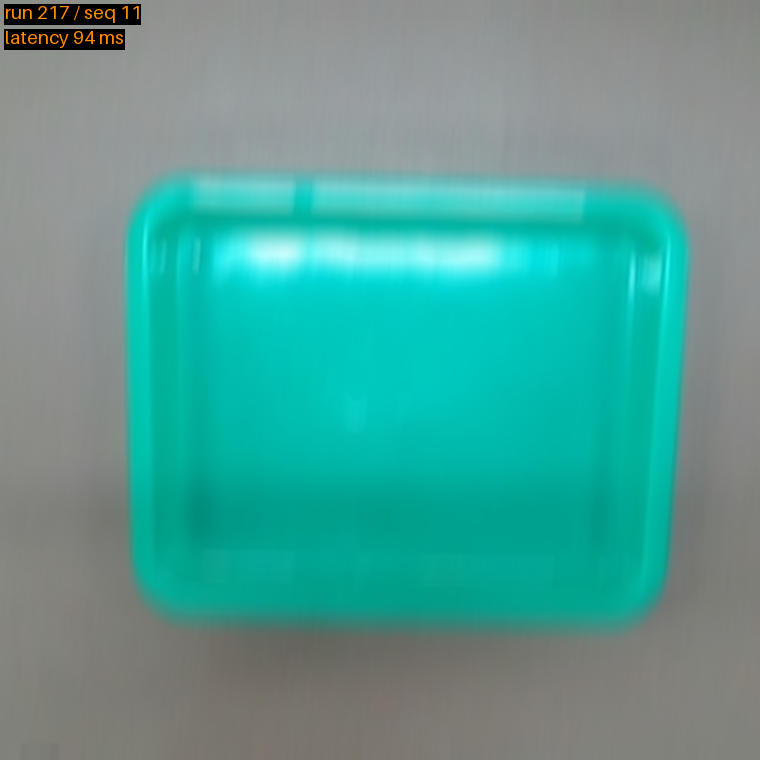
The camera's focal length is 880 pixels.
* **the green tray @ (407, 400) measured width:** 33 cm
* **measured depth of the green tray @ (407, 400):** 55 cm
